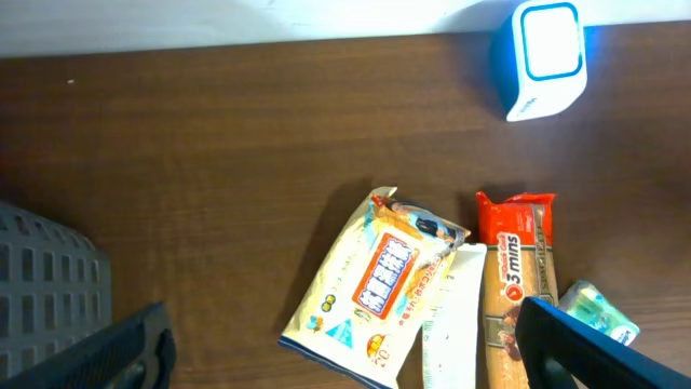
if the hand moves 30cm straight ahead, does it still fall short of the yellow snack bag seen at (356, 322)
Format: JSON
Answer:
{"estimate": false}
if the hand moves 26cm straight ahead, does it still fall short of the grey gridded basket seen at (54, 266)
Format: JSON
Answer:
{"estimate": false}
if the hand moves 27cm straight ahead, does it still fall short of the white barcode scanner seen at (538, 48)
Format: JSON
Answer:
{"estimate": true}
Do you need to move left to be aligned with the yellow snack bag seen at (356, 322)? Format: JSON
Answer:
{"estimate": false}
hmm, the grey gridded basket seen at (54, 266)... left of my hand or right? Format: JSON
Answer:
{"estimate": "left"}
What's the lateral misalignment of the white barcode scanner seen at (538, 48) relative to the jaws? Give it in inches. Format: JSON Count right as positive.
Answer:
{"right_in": 8.9}
